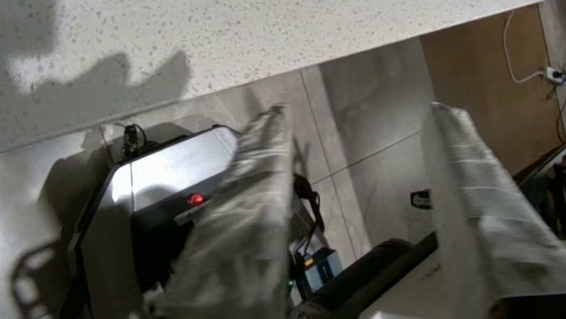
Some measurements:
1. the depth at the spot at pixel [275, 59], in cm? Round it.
I'd estimate 37 cm.
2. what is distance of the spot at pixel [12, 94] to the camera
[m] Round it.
Close to 0.26 m.
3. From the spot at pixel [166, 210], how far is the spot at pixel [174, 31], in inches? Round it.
Roughly 26 in in a straight line.
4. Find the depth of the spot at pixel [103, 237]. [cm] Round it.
Roughly 89 cm.
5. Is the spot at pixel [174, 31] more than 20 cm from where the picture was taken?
yes
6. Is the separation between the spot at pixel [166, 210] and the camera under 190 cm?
yes
